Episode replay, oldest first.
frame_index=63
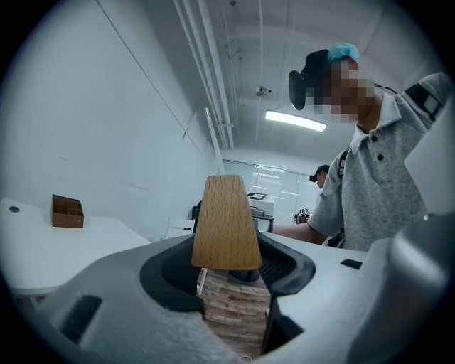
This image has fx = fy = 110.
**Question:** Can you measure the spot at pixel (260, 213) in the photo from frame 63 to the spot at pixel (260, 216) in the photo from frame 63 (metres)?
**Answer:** About 0.006 meters, straight-line.

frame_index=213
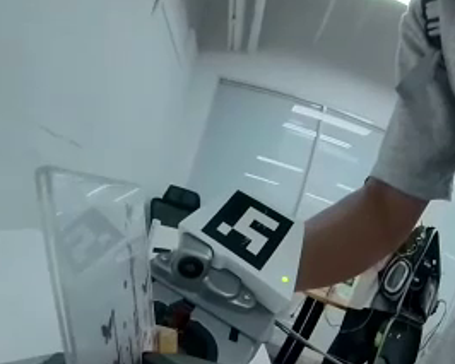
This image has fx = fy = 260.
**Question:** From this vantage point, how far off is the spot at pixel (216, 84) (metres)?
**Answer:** Its depth is about 2.502 meters.

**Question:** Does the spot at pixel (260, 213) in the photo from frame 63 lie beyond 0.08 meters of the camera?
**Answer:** Yep.

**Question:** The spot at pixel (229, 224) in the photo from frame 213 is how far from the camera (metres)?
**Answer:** The camera is 0.189 meters from the spot at pixel (229, 224) in the photo from frame 213.

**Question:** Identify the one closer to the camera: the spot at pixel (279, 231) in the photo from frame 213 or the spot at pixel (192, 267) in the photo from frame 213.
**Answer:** That's the spot at pixel (192, 267) in the photo from frame 213.

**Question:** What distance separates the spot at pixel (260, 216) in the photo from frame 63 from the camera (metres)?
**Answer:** Somewhere near 0.191 meters.

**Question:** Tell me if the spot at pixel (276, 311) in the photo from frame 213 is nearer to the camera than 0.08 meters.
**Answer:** Nope.

